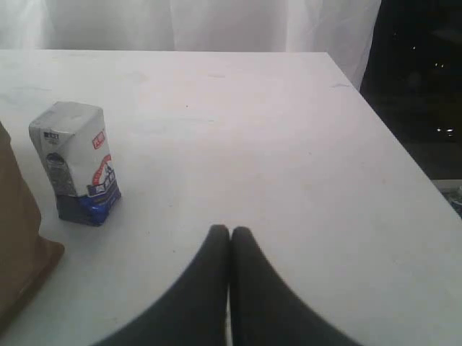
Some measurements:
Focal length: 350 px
The longest measurement of the small white-blue carton is around 11.5 cm.
